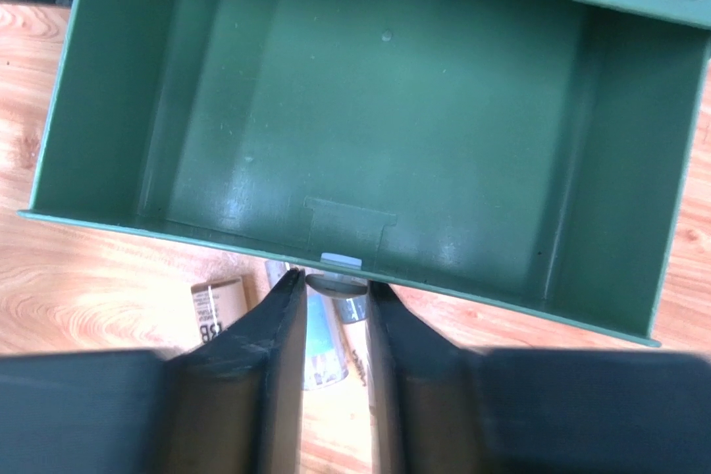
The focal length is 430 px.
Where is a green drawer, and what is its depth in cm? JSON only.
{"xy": [123, 119], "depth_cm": 15.5}
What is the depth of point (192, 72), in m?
0.18
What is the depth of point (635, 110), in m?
0.15
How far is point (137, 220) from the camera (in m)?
0.15
